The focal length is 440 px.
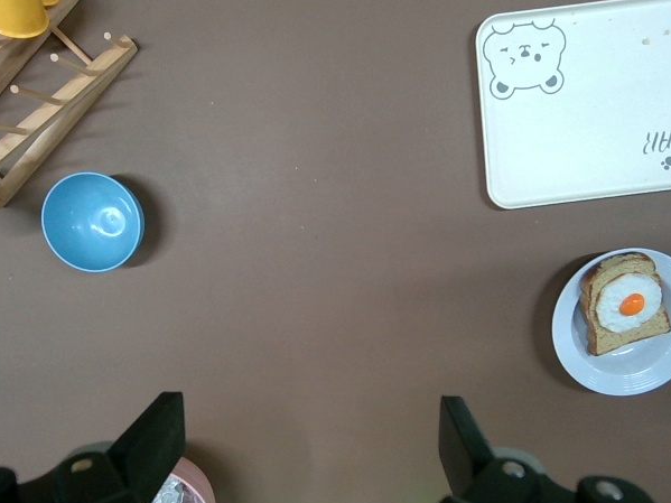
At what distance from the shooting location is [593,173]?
0.620 metres

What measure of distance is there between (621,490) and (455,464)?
4.5 centimetres

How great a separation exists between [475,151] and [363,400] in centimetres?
40.8

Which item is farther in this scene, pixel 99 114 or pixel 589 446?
pixel 589 446

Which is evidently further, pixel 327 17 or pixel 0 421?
pixel 0 421

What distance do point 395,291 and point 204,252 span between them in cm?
28.9

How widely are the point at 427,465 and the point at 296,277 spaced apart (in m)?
0.365

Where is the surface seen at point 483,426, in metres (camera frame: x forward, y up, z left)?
(0.672, -0.274, -0.232)

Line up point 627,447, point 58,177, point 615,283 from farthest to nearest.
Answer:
point 627,447 > point 58,177 > point 615,283

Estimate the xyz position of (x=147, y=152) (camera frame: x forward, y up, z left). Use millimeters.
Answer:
(625, 141, 270)

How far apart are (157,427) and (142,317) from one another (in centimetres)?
57.7

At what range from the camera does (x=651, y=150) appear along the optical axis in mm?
615

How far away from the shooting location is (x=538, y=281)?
643 millimetres

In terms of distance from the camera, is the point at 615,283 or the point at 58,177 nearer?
the point at 615,283

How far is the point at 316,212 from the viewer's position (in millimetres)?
633

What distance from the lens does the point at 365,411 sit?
670 millimetres

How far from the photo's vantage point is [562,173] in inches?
24.41

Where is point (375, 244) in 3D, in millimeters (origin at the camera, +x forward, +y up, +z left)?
(638, 10, -59)

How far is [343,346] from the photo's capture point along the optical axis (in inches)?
25.90

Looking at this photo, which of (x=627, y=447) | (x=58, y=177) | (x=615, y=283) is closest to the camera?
(x=615, y=283)

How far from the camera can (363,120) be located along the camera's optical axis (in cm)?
61.6

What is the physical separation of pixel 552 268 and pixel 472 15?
0.379 meters

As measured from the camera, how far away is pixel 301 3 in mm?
598
